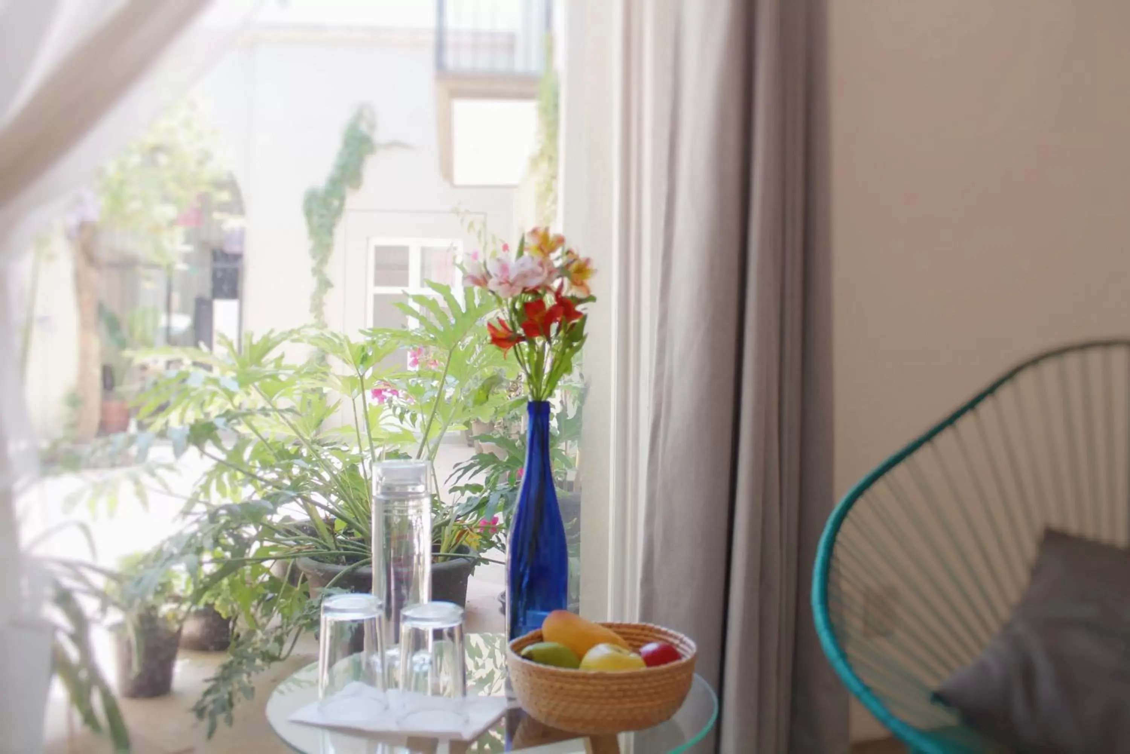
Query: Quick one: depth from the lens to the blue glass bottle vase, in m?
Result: Maybe 1.89 meters.
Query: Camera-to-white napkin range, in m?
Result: About 1.74 meters.
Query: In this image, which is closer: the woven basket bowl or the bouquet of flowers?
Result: Going with the woven basket bowl.
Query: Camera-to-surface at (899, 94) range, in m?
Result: That's 2.49 meters.
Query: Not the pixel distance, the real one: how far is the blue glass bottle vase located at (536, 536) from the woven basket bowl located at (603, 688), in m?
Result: The distance is about 0.31 meters.
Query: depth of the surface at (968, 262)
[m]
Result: Maybe 2.55 meters.
